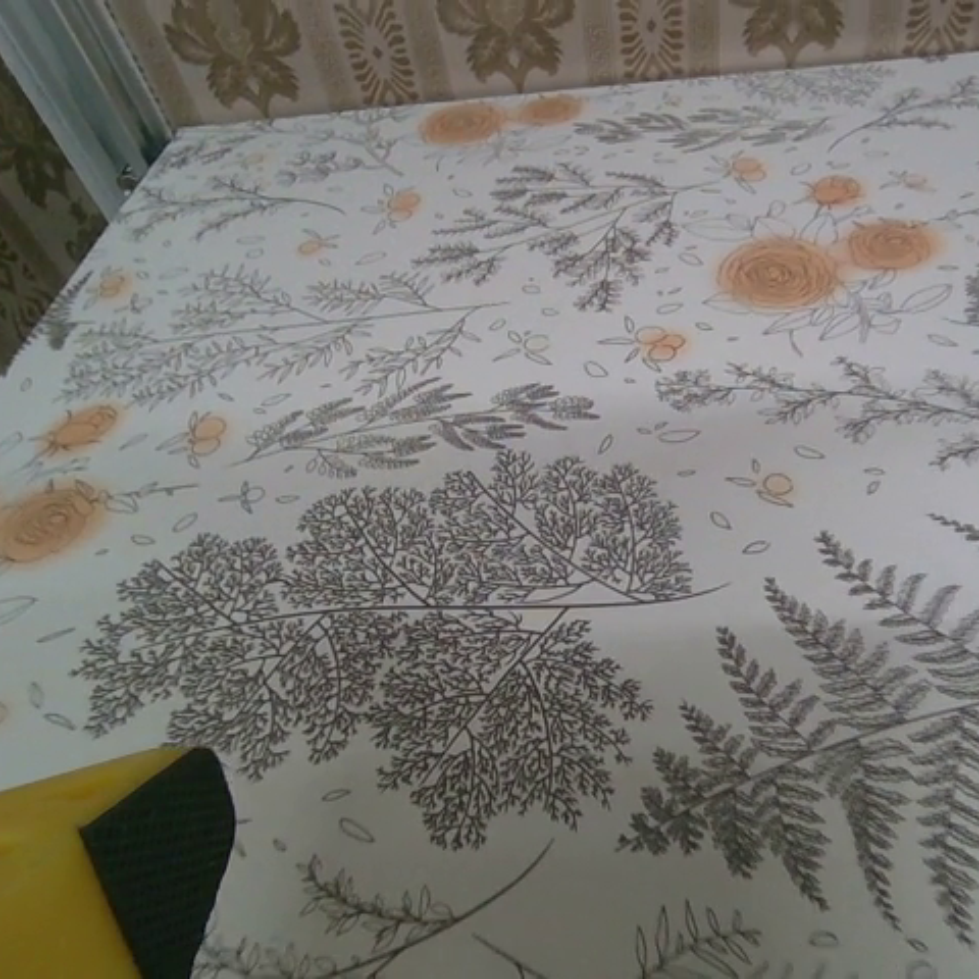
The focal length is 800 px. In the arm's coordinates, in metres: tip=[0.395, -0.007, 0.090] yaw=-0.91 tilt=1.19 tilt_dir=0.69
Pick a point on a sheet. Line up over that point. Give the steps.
Sheet: at (614, 494)
Spot straight below the gripper: (647, 937)
Gap right in the image ≈ -0.004 m
Gap up in the image ≈ 0.108 m
Image right, in the arm's axes = (cos(yaw), sin(yaw)) = (cos(-0.91), sin(-0.91)) = (0.614, -0.790)
Image up, in the arm's axes = (-sin(yaw), cos(yaw)) = (0.790, 0.614)
Move = gap right * image right + gap up * image up = -0.004 * (0.614, -0.790) + 0.108 * (0.790, 0.614) = (0.083, 0.069) m
Goal = tip + move = (0.395, -0.007) + (0.083, 0.069) = (0.478, 0.062) m
Length of the move = sqrt(0.083^2 + 0.069^2) = 0.108 m
Lined up before moving (within 0.02 m)? 0.108 >= 0.02, so no
